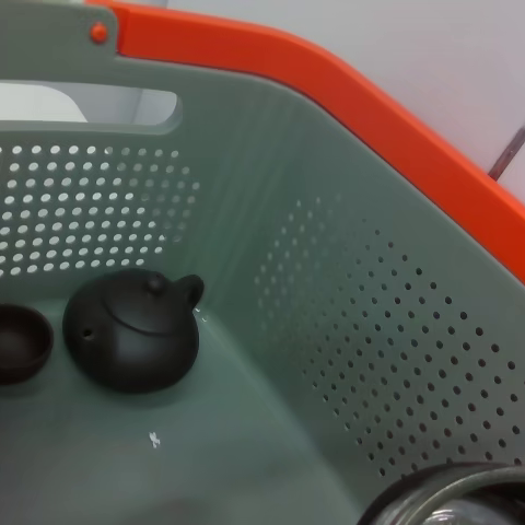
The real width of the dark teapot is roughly 7.9 centimeters.
